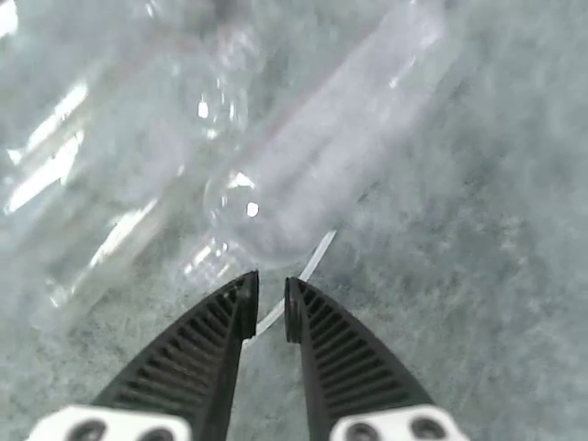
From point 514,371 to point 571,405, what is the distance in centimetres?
2.6

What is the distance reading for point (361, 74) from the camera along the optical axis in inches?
6.59

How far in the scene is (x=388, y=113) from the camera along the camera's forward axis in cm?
16.6

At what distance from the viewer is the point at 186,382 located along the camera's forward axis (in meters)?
0.088

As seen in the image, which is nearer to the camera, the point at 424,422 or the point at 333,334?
the point at 424,422

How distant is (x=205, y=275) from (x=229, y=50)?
0.088 metres

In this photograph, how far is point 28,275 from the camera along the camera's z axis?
147 millimetres

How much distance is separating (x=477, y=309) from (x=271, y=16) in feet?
0.461

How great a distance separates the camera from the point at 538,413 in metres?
0.156

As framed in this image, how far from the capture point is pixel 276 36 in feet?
0.545

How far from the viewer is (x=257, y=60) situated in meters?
0.164

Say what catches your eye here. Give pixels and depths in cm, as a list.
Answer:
- bottle (312, 165): 16.1 cm

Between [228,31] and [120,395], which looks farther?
[228,31]

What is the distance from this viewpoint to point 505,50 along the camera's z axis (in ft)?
0.575

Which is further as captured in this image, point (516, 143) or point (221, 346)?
point (516, 143)

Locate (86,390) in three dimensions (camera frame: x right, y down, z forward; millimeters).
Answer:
(-74, 59, 144)

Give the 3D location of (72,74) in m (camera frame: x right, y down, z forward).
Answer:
(-0.087, -0.055, 0.157)
